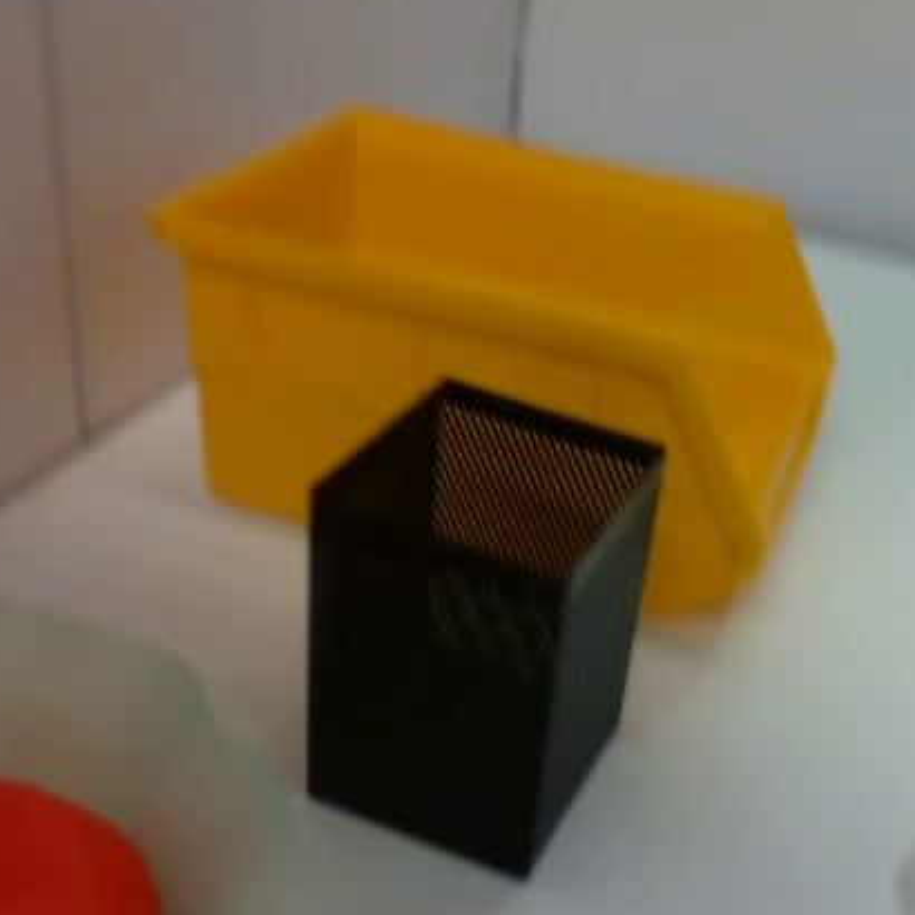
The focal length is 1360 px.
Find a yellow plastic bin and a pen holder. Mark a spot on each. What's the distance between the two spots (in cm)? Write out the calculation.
Yellow plastic bin: at (347, 304), depth ≈ 43.6 cm
Pen holder: at (436, 543), depth ≈ 32.3 cm
Offset in the image plane ≈ 8.4 cm
Depth offset = 43.6 - 32.3 = 11.3 cm
Straight-line distance = √(offset in the image plane² + depth offset²) = √(8.4² + 11.3²) = 14.1 cm
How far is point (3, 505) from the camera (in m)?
0.49
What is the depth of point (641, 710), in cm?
43.9
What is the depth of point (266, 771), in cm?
39.9
